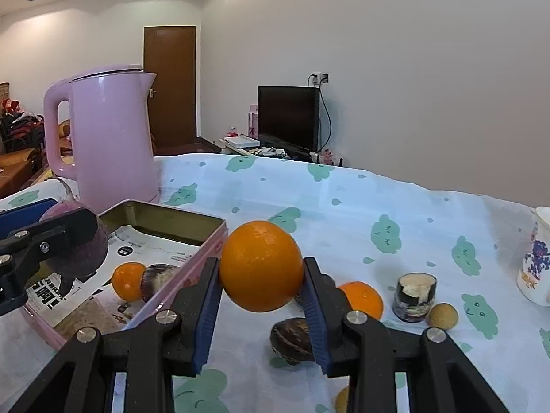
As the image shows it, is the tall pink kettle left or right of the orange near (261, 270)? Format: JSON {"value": "left"}
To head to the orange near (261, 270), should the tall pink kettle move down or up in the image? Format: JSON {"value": "down"}
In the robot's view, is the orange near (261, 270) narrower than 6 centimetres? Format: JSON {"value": true}
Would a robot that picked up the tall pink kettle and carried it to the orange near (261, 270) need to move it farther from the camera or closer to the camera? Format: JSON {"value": "closer"}
